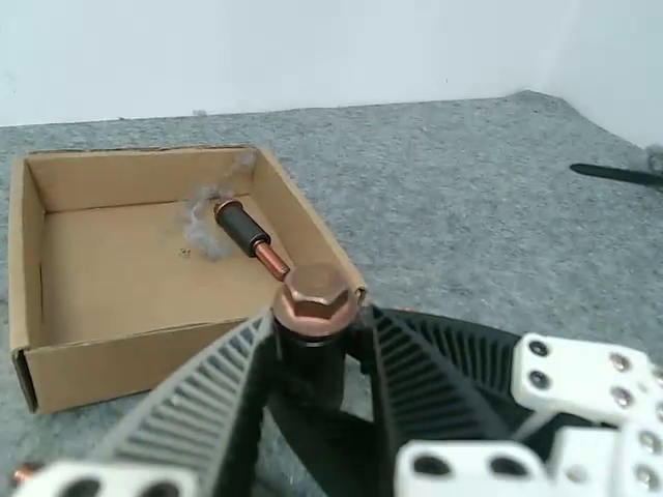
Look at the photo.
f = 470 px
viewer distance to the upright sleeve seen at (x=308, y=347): 11.8 cm
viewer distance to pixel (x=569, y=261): 37.4 cm
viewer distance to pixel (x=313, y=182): 40.9 cm
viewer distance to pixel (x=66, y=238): 29.1 cm
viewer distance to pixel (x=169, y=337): 21.0 cm
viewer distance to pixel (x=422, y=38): 54.1 cm
